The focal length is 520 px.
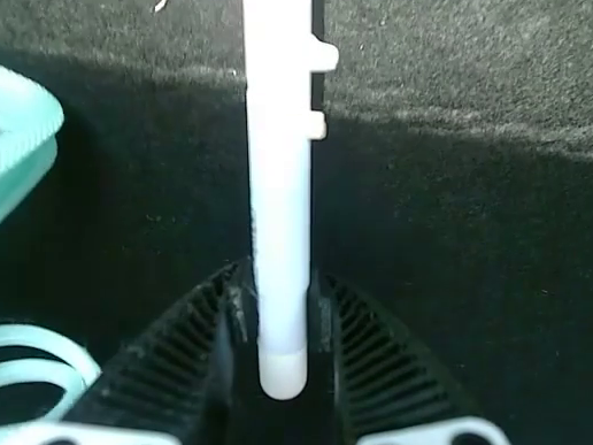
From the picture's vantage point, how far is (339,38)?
17.4cm

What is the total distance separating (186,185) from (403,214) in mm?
84

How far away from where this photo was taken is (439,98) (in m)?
0.18

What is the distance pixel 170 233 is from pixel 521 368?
0.524 ft

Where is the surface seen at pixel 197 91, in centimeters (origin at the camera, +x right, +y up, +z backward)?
(-3.5, 4.6, -18.3)

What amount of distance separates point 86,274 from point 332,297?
0.13m

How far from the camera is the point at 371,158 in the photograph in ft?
0.63

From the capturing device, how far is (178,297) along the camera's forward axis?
0.21 m

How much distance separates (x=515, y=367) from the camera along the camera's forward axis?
0.23 meters

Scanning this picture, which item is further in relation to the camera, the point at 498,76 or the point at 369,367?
the point at 498,76

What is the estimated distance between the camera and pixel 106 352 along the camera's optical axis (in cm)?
22.8

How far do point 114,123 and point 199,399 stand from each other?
12.8cm

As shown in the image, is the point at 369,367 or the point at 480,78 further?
the point at 480,78

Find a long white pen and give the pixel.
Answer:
[280,160]

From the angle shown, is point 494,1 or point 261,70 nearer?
point 261,70

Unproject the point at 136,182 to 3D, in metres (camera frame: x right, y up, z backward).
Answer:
(-0.060, 0.015, -0.198)

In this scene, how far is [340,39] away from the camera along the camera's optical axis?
0.572ft

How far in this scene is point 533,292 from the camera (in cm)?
21.0
